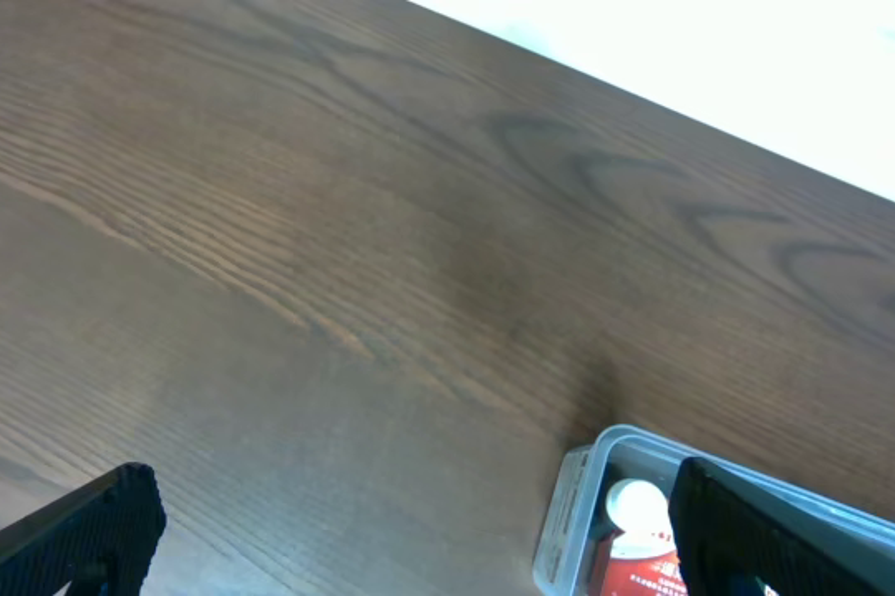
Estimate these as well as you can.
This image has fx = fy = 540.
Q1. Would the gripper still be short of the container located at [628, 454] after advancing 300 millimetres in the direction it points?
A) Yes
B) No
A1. B

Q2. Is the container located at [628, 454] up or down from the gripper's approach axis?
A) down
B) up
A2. A

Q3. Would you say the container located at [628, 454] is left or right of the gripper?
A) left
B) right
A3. B

